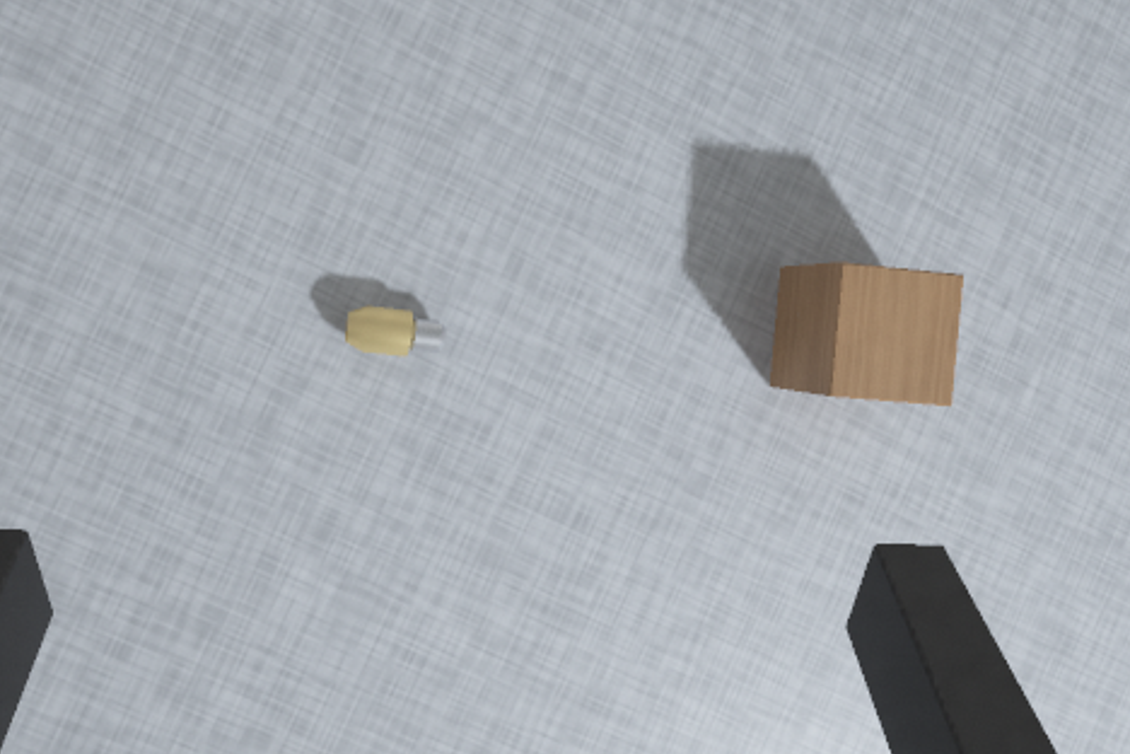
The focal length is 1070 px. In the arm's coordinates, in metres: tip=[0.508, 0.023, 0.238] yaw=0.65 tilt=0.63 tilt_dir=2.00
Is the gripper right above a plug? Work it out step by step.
Plug: at (392, 332)
Where the gripper would land if lowered straight down: (328, 383)
Error right in the image ≈ 0.024 m
Error up in the image ≈ 0.021 m
Image right, in the arm's axes = (cos(yaw), sin(yaw)) = (cos(0.65), sin(0.65)) = (0.796, 0.605)
Image up, in the arm's axes = (-sin(yaw), cos(yaw)) = (-0.605, 0.796)
Move = error right × image right + error up × image up = 0.024 × (0.796, 0.605) + 0.021 × (-0.605, 0.796) = (0.006, 0.031) m
Target = tip + move = (0.508, 0.023) + (0.006, 0.031) = (0.514, 0.054) m
Length of the move = √(0.006² + 0.031²) = 0.032 m
Lined up (within 0.02 m)? 0.032 ≥ 0.02, so no
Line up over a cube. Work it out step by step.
Cube: at (868, 332)
Where the gripper would land if lowered straight down: (328, 383)
Error right in the image ≈ 0.203 m
Error up in the image ≈ 0.024 m
Image right, in the arm's axes = (cos(yaw), sin(yaw)) = (cos(0.65), sin(0.65)) = (0.796, 0.605)
Image up, in the arm's axes = (-sin(yaw), cos(yaw)) = (-0.605, 0.796)
Move = error right × image right + error up × image up = 0.203 × (0.796, 0.605) + 0.024 × (-0.605, 0.796) = (0.147, 0.142) m
Target = tip + move = (0.508, 0.023) + (0.147, 0.142) = (0.655, 0.165) m
Length of the move = √(0.147² + 0.142²) = 0.204 m
Lined up already (within 0.02 m)? 0.204 ≥ 0.02, so no
